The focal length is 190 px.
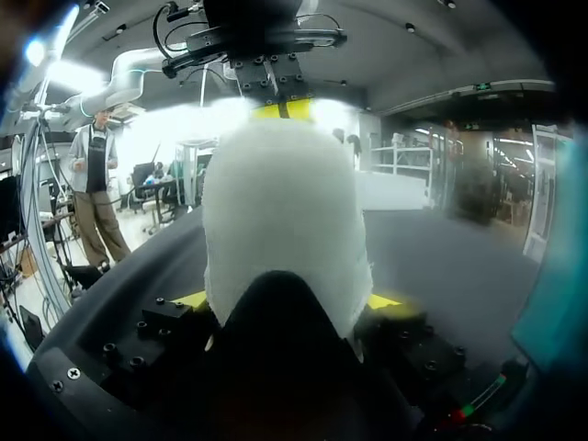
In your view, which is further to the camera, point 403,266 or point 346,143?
point 346,143

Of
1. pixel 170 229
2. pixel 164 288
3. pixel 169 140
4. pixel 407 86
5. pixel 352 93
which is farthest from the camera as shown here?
pixel 352 93

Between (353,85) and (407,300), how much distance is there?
5591 millimetres

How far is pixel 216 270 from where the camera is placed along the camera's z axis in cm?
8.6

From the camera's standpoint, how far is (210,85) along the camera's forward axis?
3606 millimetres

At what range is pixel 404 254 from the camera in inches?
8.76

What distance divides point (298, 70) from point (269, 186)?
0.103m

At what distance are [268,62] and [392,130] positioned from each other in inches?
224.57

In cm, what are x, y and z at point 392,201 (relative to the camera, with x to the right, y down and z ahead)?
(29.4, -5.6, 48.7)

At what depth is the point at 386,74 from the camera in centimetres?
292.2

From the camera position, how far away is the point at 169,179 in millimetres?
1905

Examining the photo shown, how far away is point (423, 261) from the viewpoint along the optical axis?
0.200m

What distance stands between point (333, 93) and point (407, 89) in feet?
6.607

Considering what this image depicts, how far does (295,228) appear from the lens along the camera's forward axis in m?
0.079

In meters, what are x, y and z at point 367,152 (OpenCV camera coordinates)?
(2.204, -1.892, 4.791)

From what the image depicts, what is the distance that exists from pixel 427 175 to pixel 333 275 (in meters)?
3.768

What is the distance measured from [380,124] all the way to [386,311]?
597.8cm

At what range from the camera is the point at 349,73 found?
343.6 centimetres

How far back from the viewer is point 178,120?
147.37 inches

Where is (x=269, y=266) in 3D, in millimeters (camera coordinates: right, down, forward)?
(-8, 19, 79)

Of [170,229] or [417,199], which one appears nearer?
[170,229]

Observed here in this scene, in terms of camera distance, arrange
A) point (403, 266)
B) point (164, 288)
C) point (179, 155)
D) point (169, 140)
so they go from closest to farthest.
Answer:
point (164, 288) < point (403, 266) < point (179, 155) < point (169, 140)

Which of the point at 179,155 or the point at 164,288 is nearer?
the point at 164,288
